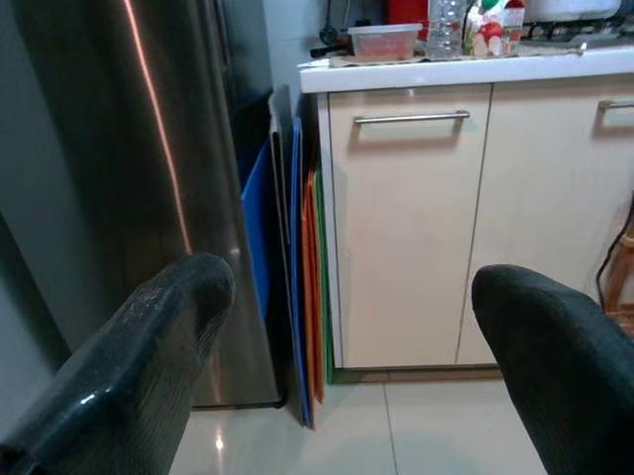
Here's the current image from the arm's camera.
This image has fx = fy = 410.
Checking pixel (496, 178) against pixel (222, 446), the farther from the camera turns out to be pixel (222, 446).
Between pixel (299, 331) and pixel (560, 312), the one that comes first in depth is pixel (560, 312).
The vector from pixel (407, 207) to pixel (222, 446) has a length of six hundred ninety-five millimetres.
In the real scene, pixel (324, 221) and pixel (496, 178) are separated by three hundred thirty-eight millimetres, point to point.
In camera coordinates, pixel (407, 207) has a depth of seven hundred eighty-eight millimetres.
The camera's distance to pixel (305, 165) comes out to seven hundred fifty-six millimetres.
